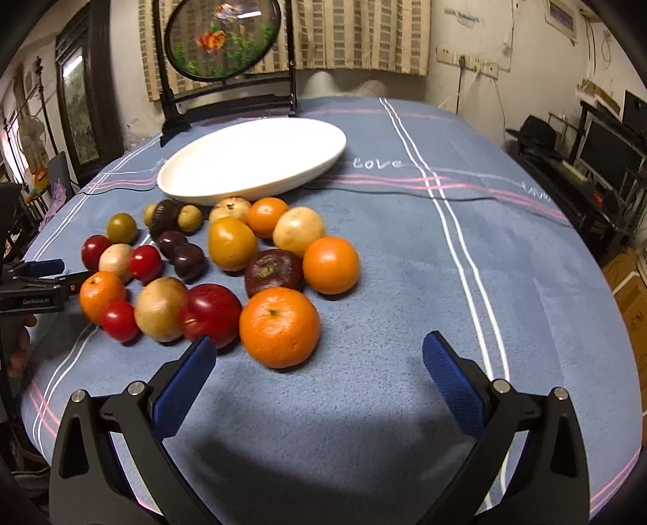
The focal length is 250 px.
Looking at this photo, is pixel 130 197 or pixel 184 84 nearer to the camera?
pixel 130 197

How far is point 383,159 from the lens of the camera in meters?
0.30

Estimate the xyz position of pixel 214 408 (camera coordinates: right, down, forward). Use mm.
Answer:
(-59, 81, 112)

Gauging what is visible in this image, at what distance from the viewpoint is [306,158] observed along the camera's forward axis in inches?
12.18

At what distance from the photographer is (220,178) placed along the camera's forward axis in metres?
0.29

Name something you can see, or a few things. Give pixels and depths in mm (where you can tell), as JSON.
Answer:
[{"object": "tablecloth", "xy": [404, 282], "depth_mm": 171}, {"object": "white dish", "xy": [250, 157], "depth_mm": 329}, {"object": "fruits", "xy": [218, 262], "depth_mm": 173}, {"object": "fish screen", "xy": [223, 37]}]

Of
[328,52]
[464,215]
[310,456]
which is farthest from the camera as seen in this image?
[328,52]

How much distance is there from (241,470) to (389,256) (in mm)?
176

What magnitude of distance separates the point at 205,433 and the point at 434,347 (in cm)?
12.5

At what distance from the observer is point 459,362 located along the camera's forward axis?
0.08 meters

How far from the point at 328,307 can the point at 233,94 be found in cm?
132.2

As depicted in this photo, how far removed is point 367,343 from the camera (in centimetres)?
14.1

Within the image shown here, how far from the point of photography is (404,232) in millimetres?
208

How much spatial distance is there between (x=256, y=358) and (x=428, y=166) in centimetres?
29.5

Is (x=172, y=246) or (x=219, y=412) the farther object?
(x=172, y=246)

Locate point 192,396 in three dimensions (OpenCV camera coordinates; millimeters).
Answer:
(-50, 52, 78)

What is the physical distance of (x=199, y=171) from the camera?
0.31 m

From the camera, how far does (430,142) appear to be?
0.35 m
